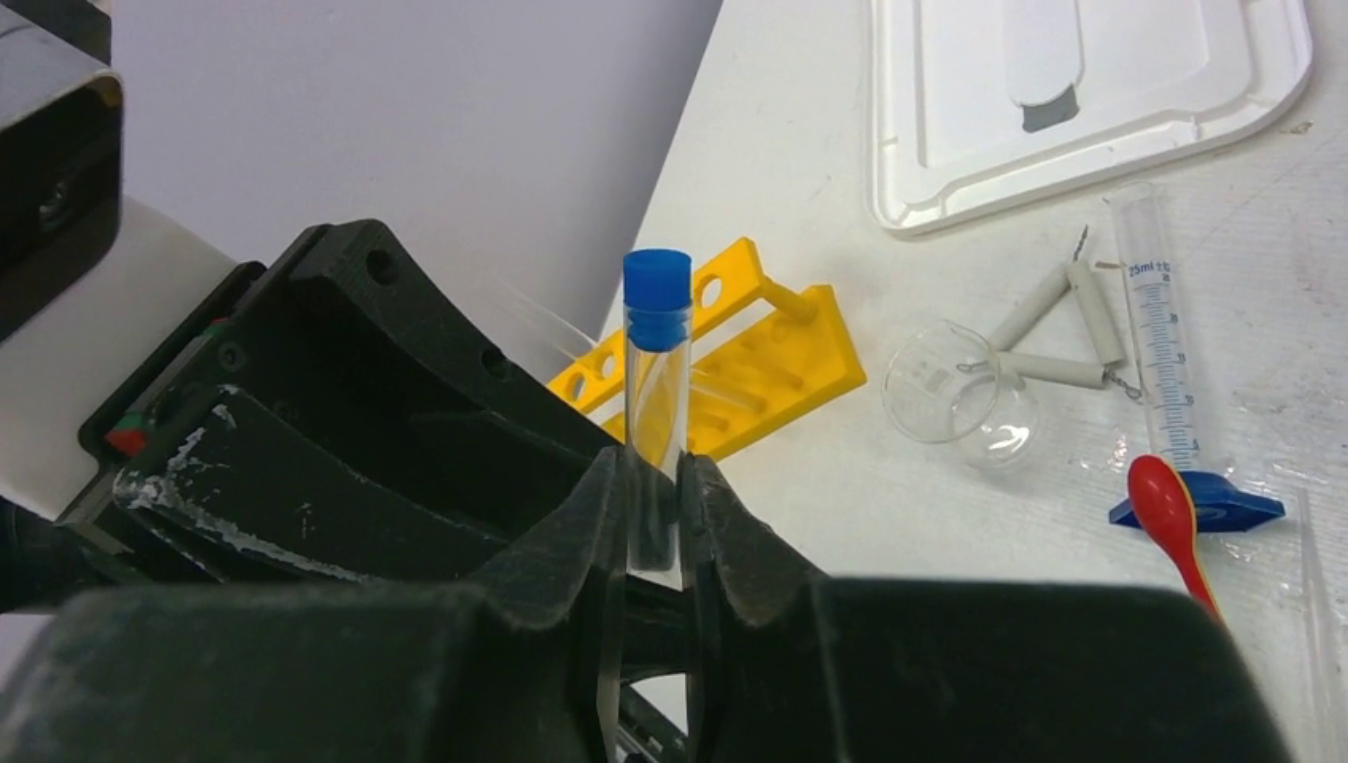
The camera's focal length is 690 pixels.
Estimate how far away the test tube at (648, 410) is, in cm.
13.4
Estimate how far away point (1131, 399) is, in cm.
32.4
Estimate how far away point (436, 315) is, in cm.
15.1
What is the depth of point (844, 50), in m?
0.523
